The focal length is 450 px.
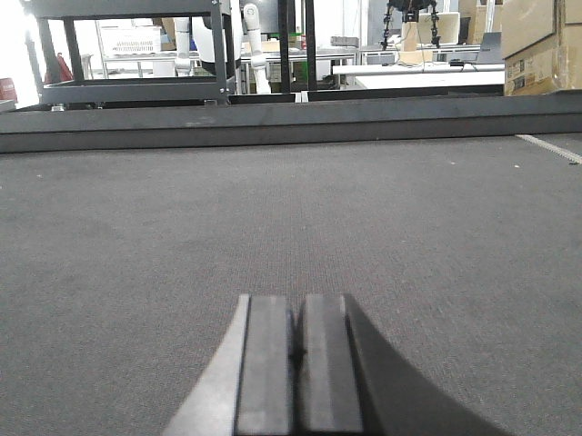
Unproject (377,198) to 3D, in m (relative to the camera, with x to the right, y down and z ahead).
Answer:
(0.118, -0.006, 0.607)

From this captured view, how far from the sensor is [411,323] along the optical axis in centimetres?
35.2

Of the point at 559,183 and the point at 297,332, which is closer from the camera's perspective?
the point at 297,332

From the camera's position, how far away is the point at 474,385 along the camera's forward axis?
289 mm

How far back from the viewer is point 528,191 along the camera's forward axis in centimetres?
60.6

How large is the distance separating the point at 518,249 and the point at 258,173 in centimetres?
40.6

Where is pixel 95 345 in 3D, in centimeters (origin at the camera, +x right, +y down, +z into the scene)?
(-14.8, 10.8, 34.3)

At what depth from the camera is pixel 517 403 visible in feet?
0.900

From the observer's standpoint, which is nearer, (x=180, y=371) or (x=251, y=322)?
(x=251, y=322)

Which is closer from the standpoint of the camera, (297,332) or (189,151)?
(297,332)

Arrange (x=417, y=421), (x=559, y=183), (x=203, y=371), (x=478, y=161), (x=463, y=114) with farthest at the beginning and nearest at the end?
(x=463, y=114)
(x=478, y=161)
(x=559, y=183)
(x=203, y=371)
(x=417, y=421)

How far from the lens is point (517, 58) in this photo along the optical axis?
0.952m

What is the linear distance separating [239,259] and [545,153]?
580 mm

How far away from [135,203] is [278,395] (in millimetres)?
593

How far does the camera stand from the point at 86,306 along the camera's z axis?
39.3cm

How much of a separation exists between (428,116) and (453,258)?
0.491m

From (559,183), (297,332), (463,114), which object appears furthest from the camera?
(463,114)

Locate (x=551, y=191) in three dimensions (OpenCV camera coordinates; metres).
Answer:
(0.346, -0.016, 0.601)

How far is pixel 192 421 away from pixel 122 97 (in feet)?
5.194

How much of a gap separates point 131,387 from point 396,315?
203 mm

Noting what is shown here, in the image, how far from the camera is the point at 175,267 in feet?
1.484

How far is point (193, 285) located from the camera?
16.45 inches

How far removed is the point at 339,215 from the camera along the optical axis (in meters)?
0.558
